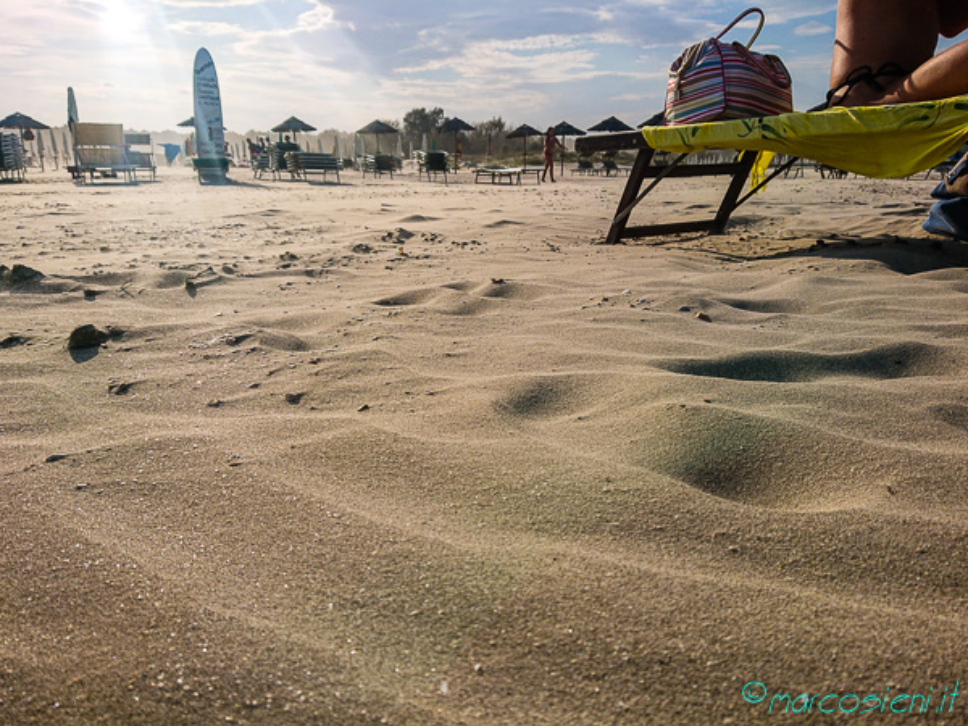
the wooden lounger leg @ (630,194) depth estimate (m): 2.61
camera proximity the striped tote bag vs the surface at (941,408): surface at (941,408)
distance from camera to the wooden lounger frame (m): 2.57
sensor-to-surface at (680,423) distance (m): 1.24
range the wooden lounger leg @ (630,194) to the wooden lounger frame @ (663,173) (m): 0.12
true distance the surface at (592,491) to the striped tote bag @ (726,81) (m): 1.62
